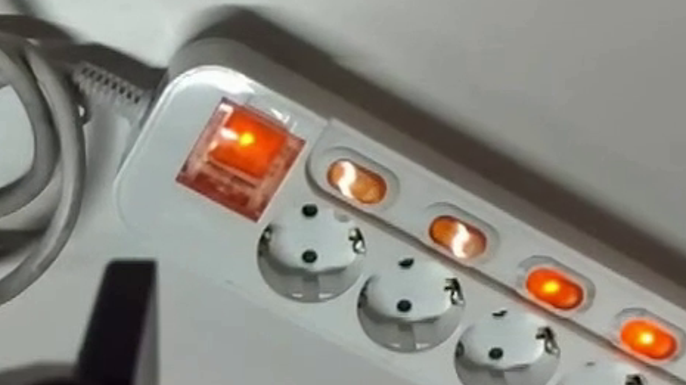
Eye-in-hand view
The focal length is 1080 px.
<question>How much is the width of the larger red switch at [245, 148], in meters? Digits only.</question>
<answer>0.032</answer>
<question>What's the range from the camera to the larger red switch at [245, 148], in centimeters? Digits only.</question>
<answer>37.7</answer>
